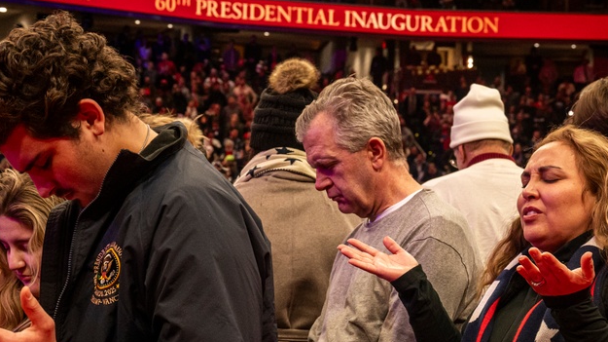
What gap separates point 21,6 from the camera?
63.5 ft

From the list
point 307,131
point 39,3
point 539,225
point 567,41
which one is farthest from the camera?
point 567,41

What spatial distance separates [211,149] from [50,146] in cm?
1292

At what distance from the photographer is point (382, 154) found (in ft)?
8.28

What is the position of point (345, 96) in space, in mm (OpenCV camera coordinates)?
(118, -208, 2538)

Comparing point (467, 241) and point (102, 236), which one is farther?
point (467, 241)

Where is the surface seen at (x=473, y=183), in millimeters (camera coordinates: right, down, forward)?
(638, 48, 3400)

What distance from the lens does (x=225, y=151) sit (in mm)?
15336

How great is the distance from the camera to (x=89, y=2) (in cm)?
1820

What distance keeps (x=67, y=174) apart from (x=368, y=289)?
102cm

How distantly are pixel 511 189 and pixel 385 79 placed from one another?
16001 mm

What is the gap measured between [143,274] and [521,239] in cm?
126

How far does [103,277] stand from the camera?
1554mm

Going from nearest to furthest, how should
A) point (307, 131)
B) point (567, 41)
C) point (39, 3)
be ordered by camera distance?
point (307, 131) < point (39, 3) < point (567, 41)

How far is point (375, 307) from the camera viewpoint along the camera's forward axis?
240cm

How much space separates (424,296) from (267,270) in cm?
64

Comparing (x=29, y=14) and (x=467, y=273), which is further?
(x=29, y=14)

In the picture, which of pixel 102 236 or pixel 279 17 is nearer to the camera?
pixel 102 236

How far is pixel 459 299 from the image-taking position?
96.7 inches

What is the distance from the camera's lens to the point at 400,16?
67.3 ft

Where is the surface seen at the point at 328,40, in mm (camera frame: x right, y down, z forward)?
(616, -3319, 23006)

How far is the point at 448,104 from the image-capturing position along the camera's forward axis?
18.2 metres

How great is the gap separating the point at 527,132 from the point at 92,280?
17675mm
